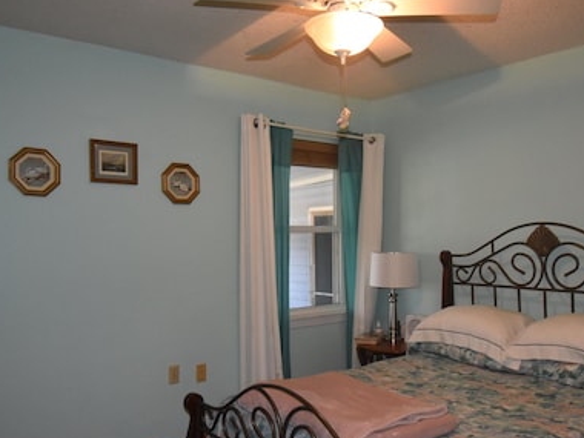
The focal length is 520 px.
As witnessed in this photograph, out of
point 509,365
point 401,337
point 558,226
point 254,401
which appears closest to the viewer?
point 254,401

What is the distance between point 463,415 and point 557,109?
214 centimetres

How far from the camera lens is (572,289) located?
3.20m

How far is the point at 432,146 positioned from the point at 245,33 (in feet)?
5.95

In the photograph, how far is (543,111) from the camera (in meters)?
3.44

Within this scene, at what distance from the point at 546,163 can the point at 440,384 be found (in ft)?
5.48

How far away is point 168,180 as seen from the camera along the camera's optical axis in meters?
3.39

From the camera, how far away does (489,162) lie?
3.71 m

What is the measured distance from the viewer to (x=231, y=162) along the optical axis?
370cm

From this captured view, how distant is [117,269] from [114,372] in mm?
628

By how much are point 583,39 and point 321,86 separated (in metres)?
1.73

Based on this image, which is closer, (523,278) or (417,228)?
(523,278)

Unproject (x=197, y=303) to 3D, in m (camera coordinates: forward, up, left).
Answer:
(3.49, -0.57, 0.64)

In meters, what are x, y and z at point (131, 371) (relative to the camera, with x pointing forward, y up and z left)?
(3.19, -0.95, 1.00)

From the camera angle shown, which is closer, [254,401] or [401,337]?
[254,401]

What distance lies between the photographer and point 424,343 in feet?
10.7

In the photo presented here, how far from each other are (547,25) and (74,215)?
2828 millimetres

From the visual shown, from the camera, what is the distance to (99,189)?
314 cm

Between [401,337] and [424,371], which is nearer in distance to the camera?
[424,371]

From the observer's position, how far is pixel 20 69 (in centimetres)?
291

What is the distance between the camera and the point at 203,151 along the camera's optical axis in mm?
3576

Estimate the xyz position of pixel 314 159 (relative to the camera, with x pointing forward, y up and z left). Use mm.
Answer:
(4201, 465, -175)

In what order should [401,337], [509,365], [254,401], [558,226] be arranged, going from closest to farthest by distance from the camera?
[254,401], [509,365], [558,226], [401,337]
